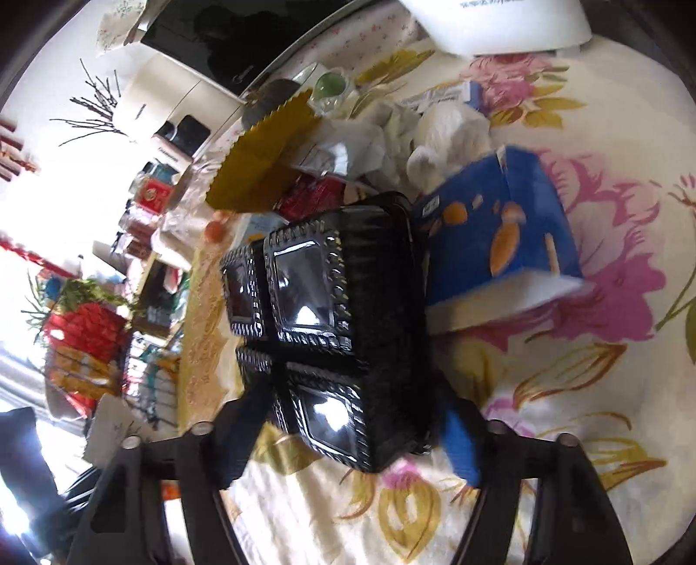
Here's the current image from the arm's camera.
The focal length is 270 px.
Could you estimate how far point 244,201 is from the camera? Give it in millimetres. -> 115
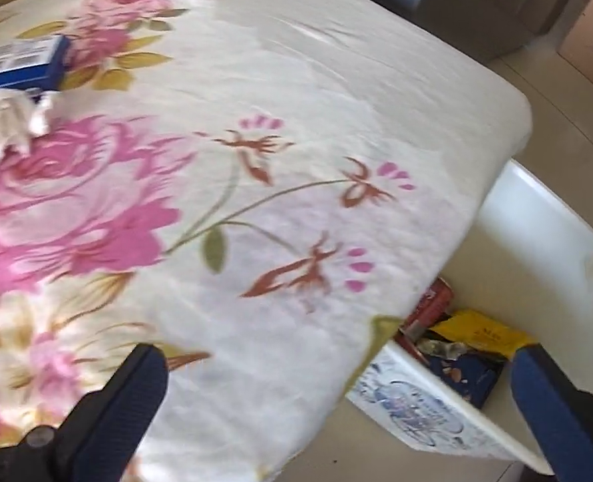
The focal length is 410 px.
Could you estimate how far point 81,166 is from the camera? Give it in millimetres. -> 220
